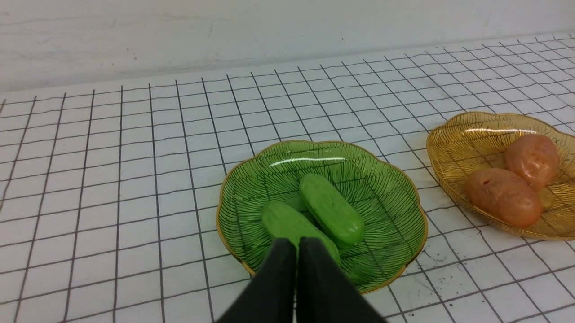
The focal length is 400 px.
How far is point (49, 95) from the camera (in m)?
0.703
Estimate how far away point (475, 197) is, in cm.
50.4
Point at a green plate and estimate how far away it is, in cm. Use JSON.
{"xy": [390, 192], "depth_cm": 53.1}
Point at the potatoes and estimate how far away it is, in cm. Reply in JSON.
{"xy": [503, 196], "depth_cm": 47.9}
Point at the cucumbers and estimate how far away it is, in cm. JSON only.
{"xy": [332, 216], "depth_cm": 46.0}
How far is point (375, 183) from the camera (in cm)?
54.7
